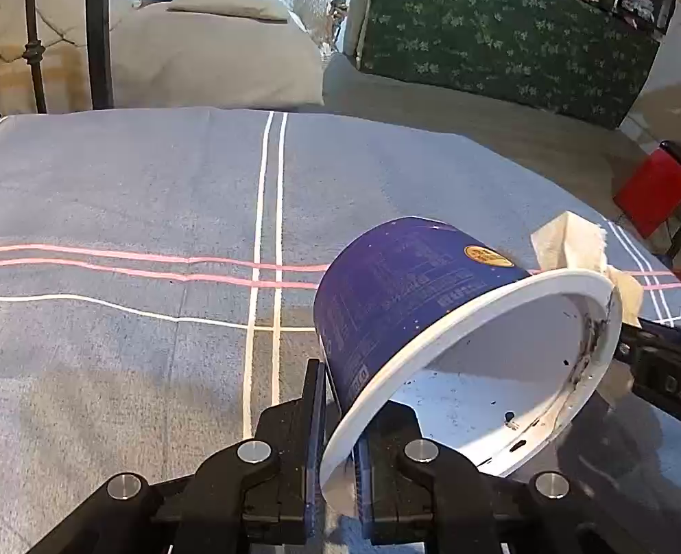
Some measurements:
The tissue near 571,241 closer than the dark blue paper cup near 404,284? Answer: No
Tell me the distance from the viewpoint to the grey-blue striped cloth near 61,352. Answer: Approximately 7 inches
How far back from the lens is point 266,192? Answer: Approximately 12 inches
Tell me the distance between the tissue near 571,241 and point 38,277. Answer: Approximately 12 inches
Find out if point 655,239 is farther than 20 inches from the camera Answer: Yes
